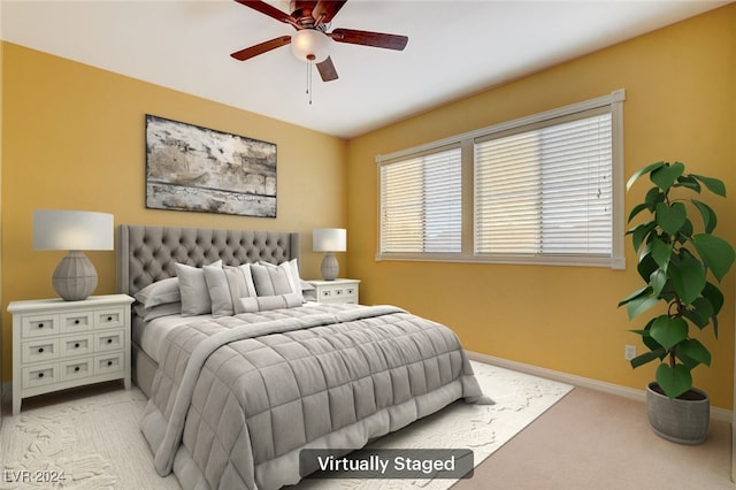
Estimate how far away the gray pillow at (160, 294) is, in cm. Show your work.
Endpoints: (134, 297), (179, 288)
Physical size ~ 39.0 cm
Size in the image = sqrt((179 - 134)**2 + (297 - 288)**2) = 46 px
Focal length ~ 360 px
Depth = focal length * physical size / size in the image = 360 * 39.0 / 46 = 305.2 cm
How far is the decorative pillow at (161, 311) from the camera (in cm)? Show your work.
Endpoints: (136, 312), (181, 309)
Physical size ~ 37.5 cm
Size in the image = sqrt((181 - 136)**2 + (312 - 309)**2) = 45 px
Depth = focal length * physical size / size in the image = 360 * 37.5 / 45 = 300.0 cm
